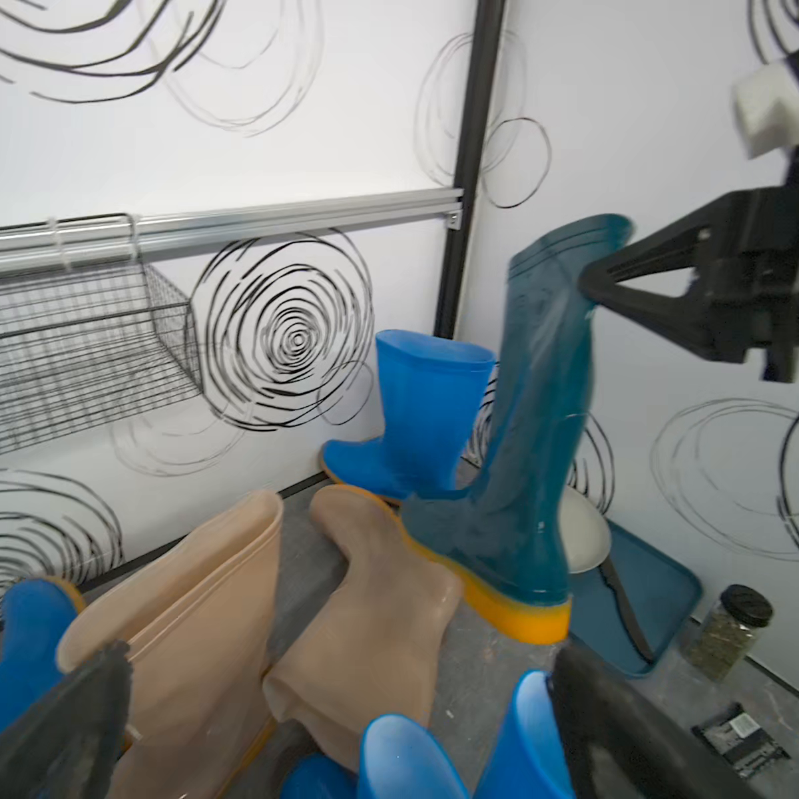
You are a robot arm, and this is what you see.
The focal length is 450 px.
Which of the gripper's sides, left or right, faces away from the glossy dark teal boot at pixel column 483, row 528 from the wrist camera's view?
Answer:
left
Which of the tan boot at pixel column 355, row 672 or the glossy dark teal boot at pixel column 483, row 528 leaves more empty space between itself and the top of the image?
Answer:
the tan boot
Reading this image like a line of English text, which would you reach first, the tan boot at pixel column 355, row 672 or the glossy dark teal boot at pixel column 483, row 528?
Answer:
the tan boot
